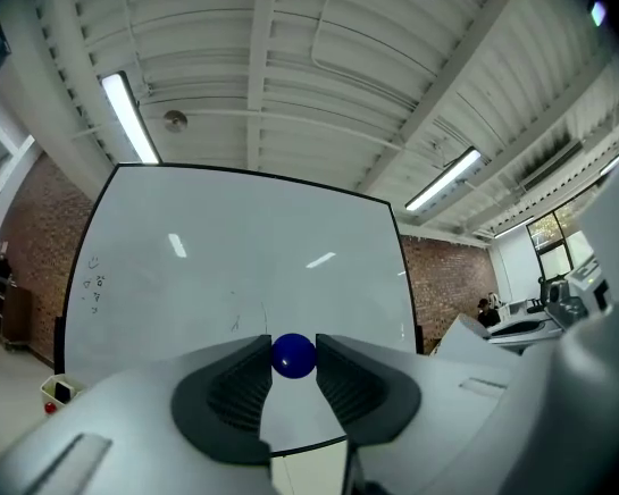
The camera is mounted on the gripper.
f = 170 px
What depth does the camera see the point at (x=252, y=319) at? Reply in plain English.
Along the camera's viewing axis, the point at (x=252, y=319) is 0.39 m out.
The point at (x=252, y=211) is how far from the camera? Reply in plain English.
In this image, the depth of the point at (x=252, y=211) is roughly 0.51 m.
Please tell me the depth of the point at (x=424, y=253) as seen from the camera. Reply in plain English.
In this image, the depth of the point at (x=424, y=253) is roughly 3.14 m.
Report the depth value at the point at (x=437, y=178). Reply in plain English.
The estimated depth of the point at (x=437, y=178) from the camera is 1.72 m.
Is it more than 5 m from the camera to the point at (x=436, y=191)? Write 1 for yes and 0 for no.
0
Determine whether the point at (x=277, y=152) is located at a distance greater than 1 m from the camera. Write 1 for yes and 0 for no.
1
